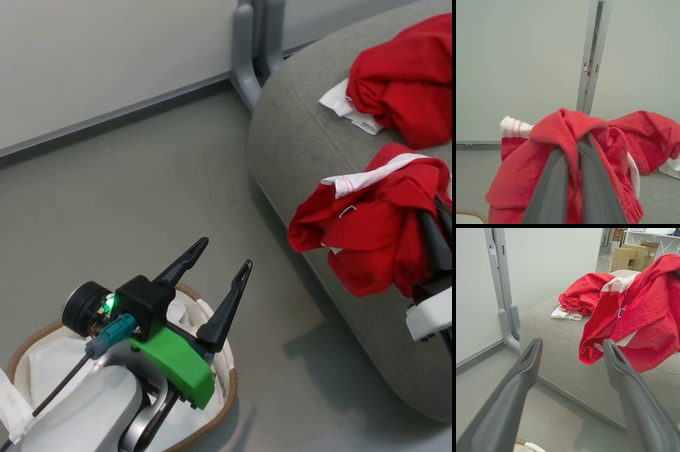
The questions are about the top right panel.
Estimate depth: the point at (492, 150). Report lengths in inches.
34.6 in

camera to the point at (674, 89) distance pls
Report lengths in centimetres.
81.3 cm

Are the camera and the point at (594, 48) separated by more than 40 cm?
yes

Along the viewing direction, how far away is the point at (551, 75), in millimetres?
723 mm

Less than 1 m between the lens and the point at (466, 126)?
yes

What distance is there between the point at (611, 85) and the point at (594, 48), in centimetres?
19.5 cm

